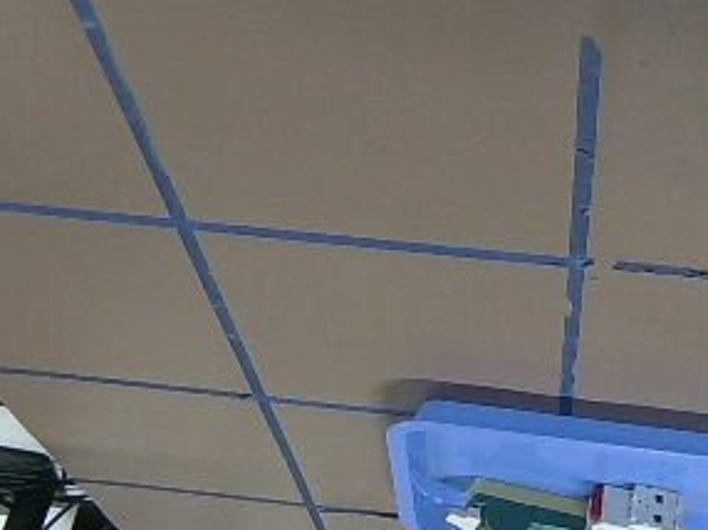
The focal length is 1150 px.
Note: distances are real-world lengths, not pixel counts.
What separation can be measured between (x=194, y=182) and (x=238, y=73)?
0.349 ft

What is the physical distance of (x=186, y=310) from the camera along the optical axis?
810mm

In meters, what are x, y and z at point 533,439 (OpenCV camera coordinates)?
(0.132, 0.129, 0.838)

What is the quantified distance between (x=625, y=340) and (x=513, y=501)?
286mm

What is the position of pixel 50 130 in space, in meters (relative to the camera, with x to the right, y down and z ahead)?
(-0.163, -0.072, 0.662)

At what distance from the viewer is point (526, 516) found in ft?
3.158

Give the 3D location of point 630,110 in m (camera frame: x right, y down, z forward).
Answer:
(0.131, -0.074, 0.544)

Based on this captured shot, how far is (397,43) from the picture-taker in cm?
54.1

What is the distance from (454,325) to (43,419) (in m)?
0.450

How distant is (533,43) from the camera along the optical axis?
52.1 cm

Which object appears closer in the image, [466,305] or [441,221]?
[441,221]

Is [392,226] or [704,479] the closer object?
[392,226]

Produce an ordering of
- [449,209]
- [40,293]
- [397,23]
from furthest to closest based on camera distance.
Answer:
[40,293] > [449,209] > [397,23]

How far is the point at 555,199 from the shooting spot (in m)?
0.614

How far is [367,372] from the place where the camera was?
2.747ft

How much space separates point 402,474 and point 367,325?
22.0 centimetres

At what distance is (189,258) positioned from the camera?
75.0 centimetres

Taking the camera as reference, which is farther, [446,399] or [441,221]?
[446,399]

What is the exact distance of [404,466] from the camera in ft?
3.074

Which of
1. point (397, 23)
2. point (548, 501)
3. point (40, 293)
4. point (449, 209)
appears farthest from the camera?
point (548, 501)

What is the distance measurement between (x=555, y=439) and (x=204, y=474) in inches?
15.15

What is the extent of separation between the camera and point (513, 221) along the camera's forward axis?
64.0 centimetres

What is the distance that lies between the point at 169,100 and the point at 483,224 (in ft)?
0.589
